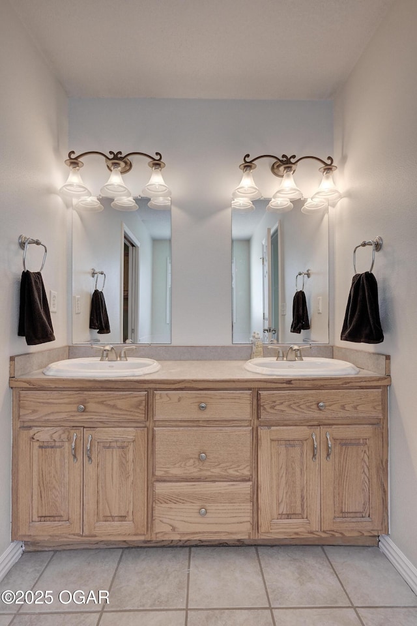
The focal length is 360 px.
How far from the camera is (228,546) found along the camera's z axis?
1.71 metres

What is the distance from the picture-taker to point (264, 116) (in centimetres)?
225

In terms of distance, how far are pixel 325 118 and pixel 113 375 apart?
200 cm

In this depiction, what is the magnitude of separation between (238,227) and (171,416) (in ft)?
3.98

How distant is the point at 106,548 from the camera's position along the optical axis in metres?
1.71

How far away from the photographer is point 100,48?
6.13 feet

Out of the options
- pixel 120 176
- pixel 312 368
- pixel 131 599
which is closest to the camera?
pixel 131 599

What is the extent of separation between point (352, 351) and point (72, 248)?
5.76ft

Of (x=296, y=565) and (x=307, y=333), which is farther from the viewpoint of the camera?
(x=307, y=333)

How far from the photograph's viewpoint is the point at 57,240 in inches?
83.0

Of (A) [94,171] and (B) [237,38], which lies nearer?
(B) [237,38]

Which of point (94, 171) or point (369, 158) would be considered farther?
point (94, 171)

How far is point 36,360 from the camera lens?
1823mm

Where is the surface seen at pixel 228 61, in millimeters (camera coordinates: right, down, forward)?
(106, -1344, 1939)

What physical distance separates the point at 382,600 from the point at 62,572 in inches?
51.2

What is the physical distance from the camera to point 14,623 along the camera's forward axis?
1302mm

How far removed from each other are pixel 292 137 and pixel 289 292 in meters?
0.96

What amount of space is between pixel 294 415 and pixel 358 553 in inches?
27.8

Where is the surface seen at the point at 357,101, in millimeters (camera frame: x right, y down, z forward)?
(808, -1147, 1967)

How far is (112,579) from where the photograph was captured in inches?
59.4

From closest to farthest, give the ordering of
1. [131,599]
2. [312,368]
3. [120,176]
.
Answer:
[131,599], [312,368], [120,176]

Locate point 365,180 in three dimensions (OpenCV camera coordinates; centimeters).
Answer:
(82, -69, 190)

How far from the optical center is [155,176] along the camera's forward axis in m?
2.12
